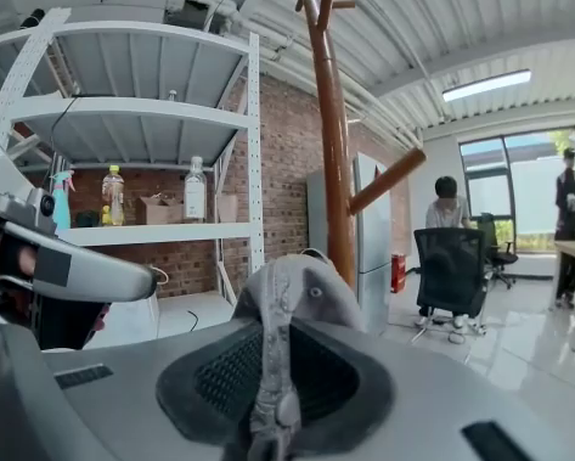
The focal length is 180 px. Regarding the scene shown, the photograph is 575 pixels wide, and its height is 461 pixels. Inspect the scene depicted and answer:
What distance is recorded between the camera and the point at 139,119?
20.23 inches

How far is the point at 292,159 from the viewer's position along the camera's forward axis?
64.17 inches

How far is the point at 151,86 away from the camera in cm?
74.5

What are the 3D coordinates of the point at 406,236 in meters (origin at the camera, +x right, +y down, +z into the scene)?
(2.317, 0.118, 3.239)

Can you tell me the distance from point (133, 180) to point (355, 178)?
146.7 centimetres

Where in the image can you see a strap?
(274, 383)

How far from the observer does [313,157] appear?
1.795m

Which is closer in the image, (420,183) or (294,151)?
(294,151)

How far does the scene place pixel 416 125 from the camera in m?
2.940

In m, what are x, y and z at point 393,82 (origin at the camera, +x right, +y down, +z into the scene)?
(1.404, -1.933, 1.831)

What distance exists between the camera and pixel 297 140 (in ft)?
5.498

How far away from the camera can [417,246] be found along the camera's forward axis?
1181 mm

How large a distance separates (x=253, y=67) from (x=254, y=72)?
0.100ft

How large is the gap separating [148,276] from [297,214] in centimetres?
156.5

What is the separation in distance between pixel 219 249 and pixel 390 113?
273.3 centimetres

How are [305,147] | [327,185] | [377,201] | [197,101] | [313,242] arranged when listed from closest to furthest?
[327,185] → [197,101] → [377,201] → [313,242] → [305,147]

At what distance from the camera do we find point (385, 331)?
146.6cm

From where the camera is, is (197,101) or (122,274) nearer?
(122,274)
